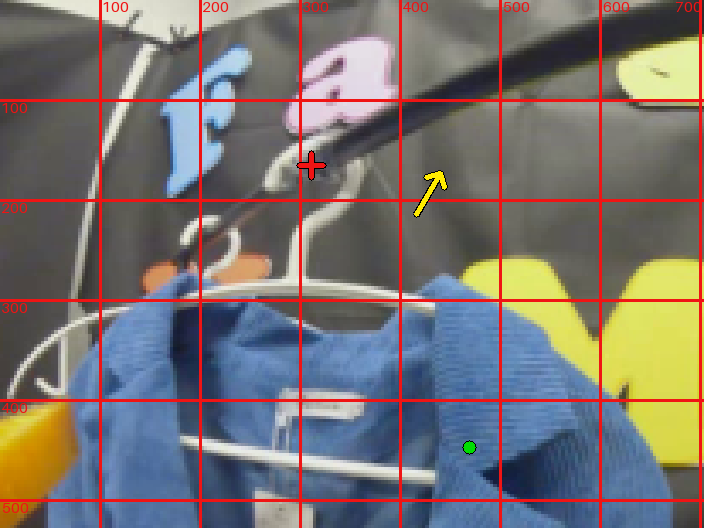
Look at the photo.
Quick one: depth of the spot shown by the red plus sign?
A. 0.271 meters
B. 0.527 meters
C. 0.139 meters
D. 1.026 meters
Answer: A
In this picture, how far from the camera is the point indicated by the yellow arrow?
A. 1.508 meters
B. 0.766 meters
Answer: B
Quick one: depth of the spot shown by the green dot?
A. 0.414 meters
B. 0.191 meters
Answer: B
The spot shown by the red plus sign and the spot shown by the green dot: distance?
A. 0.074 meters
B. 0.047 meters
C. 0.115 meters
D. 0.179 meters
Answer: D
